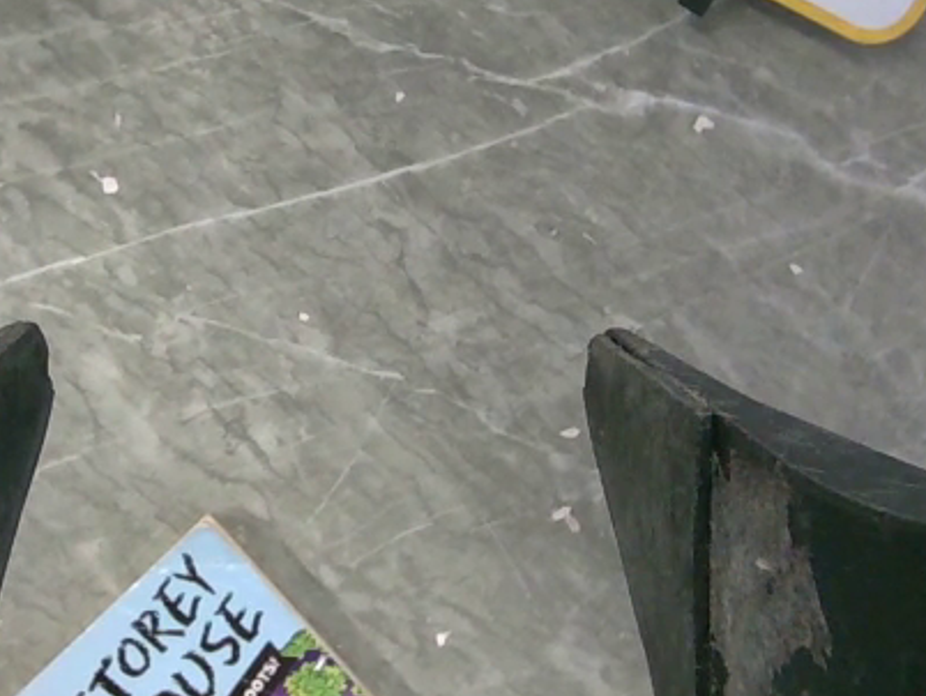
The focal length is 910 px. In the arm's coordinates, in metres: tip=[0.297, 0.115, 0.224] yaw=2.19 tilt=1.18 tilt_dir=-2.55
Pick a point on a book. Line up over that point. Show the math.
Book: at (199, 690)
Where the gripper would land: (292, 439)
Error right in the image ≈ -0.030 m
Error up in the image ≈ -0.087 m
Image right, in the arm's axes = (cos(yaw), sin(yaw)) = (cos(2.19), sin(2.19)) = (-0.580, 0.814)
Image up, in the arm's axes = (-sin(yaw), cos(yaw)) = (-0.814, -0.580)
Move = error right × image right + error up × image up = -0.030 × (-0.580, 0.814) + (-0.087) × (-0.814, -0.580) = (0.088, 0.026) m
Target = tip + move = (0.297, 0.115) + (0.088, 0.026) = (0.385, 0.141) m
Length of the move = √(0.088² + 0.026²) = 0.092 m
Lined up before moving (within 0.02 m)? 0.092 ≥ 0.02, so no
